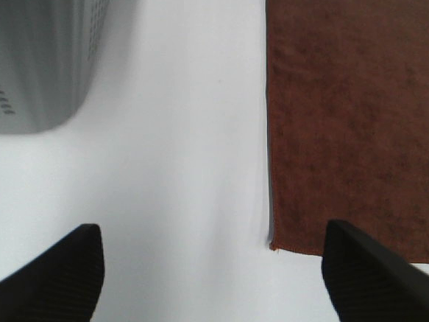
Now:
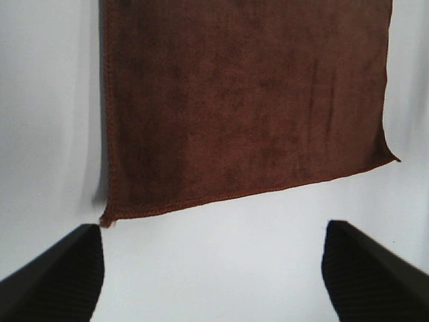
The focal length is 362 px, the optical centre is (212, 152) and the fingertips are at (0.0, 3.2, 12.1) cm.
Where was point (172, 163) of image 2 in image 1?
[314, 224]
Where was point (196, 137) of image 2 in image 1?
[330, 208]
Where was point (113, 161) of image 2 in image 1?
[276, 217]
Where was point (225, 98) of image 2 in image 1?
[349, 184]
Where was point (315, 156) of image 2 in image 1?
out of view
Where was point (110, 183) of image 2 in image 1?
[274, 229]
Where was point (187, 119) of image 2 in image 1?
[322, 196]
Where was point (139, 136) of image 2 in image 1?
[291, 204]
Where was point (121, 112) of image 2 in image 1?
[280, 189]
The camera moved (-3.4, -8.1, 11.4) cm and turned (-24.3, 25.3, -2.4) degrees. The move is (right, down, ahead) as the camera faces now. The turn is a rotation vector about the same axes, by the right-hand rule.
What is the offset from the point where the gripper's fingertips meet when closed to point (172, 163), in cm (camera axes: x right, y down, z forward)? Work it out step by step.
Same point in image 1: (314, 224)
Lens distortion: small
Corrected for the turn = (314, 224) rotated by (24.3, -25.3, 2.4) degrees = (149, 66)
Disparity in y = 66 - 163 = -97 px
Pixels from centre = 66 - 152 = -86 px
Depth = (focal length · move down - pixels from centre · move ahead) / disparity = (362 · (-8.1) - (-86) · 11.4) / (-97) = (-2932.2 - (-980.4)) / (-97) = -1951.8 / (-97) = 20.1 cm
Right of the camera = (x - centre x) · depth / focal length = (172 - 212) · 20.1 / 362 = -2.2 cm
Down from the camera = (y - centre y) · depth / focal length = (163 - 152) · 20.1 / 362 = 0.6 cm
From the fingertips = (right, down, depth) - fingertips = (-2.2, 0.6, 20.1) - (0.0, 3.2, 12.1) = (-2.2, -2.6, 8.0) cm
Between the fingers? no
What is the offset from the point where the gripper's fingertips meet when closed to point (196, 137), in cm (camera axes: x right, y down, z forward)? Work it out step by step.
Same point in image 1: (330, 208)
Lens distortion: small
Corrected for the turn = (330, 208) rotated by (24.3, -25.3, 2.4) degrees = (165, 51)
Disparity in y = 51 - 137 = -86 px
Pixels from centre = 51 - 152 = -101 px
Depth = (focal length · move down - pixels from centre · move ahead) / disparity = (362 · (-8.1) - (-101) · 11.4) / (-86) = (-2932.2 - (-1151.4)) / (-86) = -1780.8 / (-86) = 20.7 cm
Right of the camera = (x - centre x) · depth / focal length = (196 - 212) · 20.7 / 362 = -0.9 cm
Down from the camera = (y - centre y) · depth / focal length = (137 - 152) · 20.7 / 362 = -0.9 cm
From the fingertips = (right, down, depth) - fingertips = (-0.9, -0.9, 20.7) - (0.0, 3.2, 12.1) = (-0.9, -4.1, 8.6) cm
Between the fingers? no
